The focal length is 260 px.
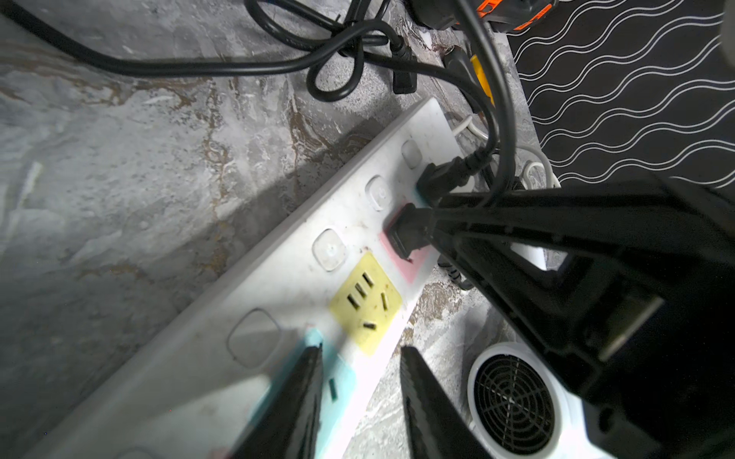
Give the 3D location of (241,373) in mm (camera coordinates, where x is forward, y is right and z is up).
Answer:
(82, -39, -47)

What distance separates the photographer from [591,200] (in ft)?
0.28

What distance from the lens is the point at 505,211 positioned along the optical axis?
0.331 feet

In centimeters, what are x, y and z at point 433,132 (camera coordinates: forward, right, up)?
(17.8, 5.0, 5.5)

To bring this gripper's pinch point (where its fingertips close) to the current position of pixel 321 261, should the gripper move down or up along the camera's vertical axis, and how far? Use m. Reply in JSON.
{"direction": "up", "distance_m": 0.033}

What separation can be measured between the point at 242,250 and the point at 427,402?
0.09m

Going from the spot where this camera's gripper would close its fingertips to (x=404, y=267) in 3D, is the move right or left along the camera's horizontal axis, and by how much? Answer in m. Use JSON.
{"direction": "right", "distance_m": 0.023}

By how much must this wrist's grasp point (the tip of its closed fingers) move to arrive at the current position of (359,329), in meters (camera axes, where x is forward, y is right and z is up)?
(0.019, -0.001, 0.004)

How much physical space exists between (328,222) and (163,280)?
0.215ft

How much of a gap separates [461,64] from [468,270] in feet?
0.77

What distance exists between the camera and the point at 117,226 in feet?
0.30

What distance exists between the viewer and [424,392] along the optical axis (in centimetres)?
7.0

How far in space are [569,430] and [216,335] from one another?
20.2cm

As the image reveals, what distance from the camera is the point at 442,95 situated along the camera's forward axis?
258 millimetres

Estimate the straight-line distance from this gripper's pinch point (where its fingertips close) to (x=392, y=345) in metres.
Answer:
0.04

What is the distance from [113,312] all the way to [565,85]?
25.14 inches

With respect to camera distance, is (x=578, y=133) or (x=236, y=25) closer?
(x=236, y=25)

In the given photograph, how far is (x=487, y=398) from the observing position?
0.628 ft

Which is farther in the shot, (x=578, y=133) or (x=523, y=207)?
(x=578, y=133)

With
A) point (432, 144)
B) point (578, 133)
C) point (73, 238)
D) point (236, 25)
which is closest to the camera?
point (73, 238)

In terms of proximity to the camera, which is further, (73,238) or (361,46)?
(361,46)

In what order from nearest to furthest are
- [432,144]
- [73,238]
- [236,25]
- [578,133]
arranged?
[73,238] → [236,25] → [432,144] → [578,133]

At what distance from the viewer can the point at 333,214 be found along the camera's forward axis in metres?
0.11

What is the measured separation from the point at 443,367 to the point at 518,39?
1.849ft

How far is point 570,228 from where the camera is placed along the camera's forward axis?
8.3cm

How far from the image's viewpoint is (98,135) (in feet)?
0.30

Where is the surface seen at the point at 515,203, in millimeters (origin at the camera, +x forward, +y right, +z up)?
(105, 63, 5)
